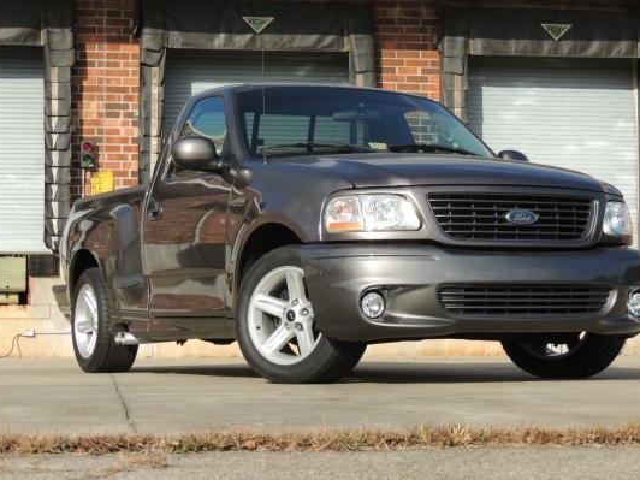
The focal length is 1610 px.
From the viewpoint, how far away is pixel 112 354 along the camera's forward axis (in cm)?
1032

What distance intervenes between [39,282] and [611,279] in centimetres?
1108

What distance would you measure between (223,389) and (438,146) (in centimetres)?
210

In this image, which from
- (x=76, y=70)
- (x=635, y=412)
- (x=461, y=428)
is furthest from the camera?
(x=76, y=70)

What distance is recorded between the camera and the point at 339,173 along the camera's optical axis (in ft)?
26.0

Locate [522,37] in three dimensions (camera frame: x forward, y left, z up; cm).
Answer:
(1946, -245, 244)

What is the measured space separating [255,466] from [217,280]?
3636 mm

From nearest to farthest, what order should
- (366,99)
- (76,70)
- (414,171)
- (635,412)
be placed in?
1. (635,412)
2. (414,171)
3. (366,99)
4. (76,70)

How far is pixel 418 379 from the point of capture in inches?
358

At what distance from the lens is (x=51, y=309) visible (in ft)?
59.7

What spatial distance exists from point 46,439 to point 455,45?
561 inches

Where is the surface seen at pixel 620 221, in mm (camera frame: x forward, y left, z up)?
(8525, -1590, 96)

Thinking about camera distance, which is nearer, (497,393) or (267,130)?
(497,393)

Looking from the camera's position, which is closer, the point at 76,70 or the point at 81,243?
the point at 81,243

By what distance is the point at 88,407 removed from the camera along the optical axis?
6.88 m

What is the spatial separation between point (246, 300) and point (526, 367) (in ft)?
7.21

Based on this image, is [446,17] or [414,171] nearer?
[414,171]

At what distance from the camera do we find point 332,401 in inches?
276

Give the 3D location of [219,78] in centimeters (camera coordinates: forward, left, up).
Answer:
(1898, 118, 190)

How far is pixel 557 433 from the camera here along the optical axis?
5.68 m

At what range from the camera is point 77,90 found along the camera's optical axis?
1849cm

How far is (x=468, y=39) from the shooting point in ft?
63.3

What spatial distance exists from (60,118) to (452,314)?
443 inches
